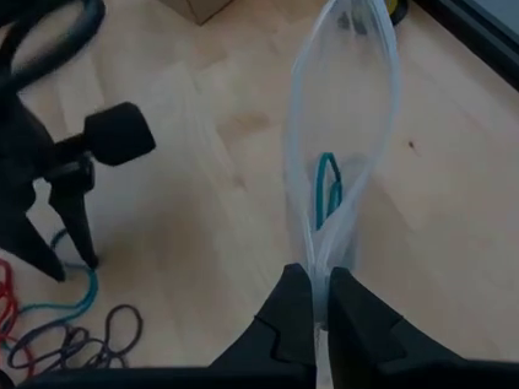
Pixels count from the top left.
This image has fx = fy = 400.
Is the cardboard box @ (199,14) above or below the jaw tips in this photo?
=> Above.
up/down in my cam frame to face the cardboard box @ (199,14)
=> Up.
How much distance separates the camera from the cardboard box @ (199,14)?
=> 40.1 cm.
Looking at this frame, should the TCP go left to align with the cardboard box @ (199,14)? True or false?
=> True.
